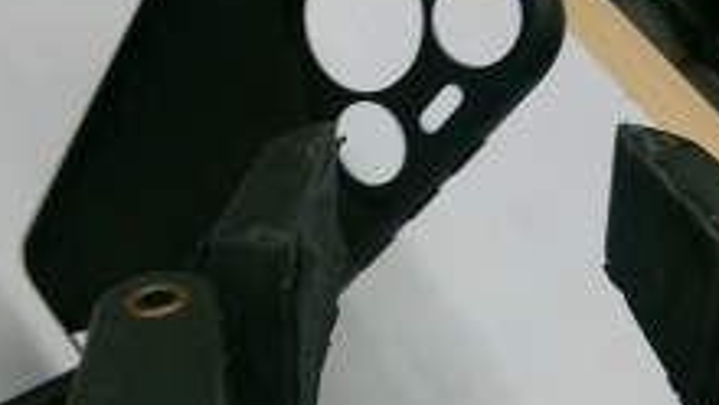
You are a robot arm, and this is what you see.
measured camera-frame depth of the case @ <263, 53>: 0.147m
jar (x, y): jar not visible
